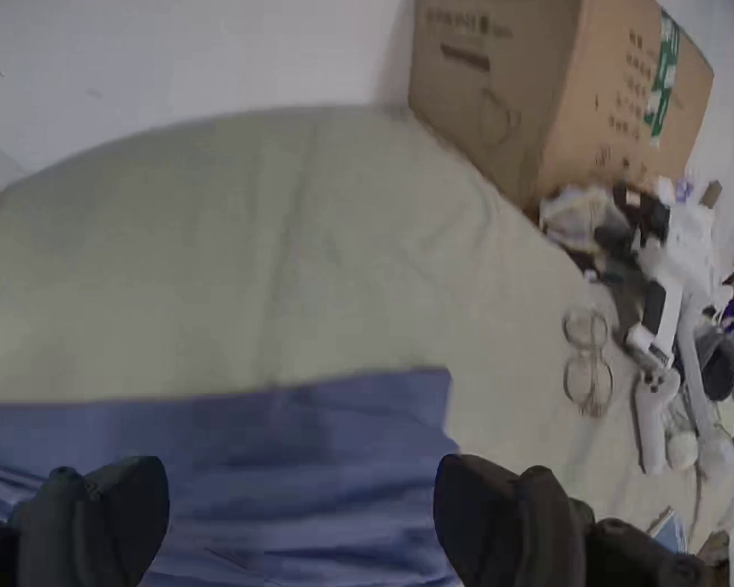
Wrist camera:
Q1. In this picture, how far from the camera is pixel [413, 486]? Reply in plain English.
A1. Approximately 8.5in.

Q2. what is distance between pixel [540, 357] and pixel [548, 340]
Reply in plain English.
A2. Straight line: 1.2in.

Q3. Using depth, how far is pixel [504, 185] from pixel [33, 247]? Reply in plain English.
A3. ~34.7in

Q4. Work out how far pixel [548, 340] is from the camera's viewpoint. Reply in plain English.
A4. It's about 13.2in away.

Q5. In this picture, how far from the camera is pixel [504, 185]? Reply in plain English.
A5. The camera is 22.1in from pixel [504, 185].

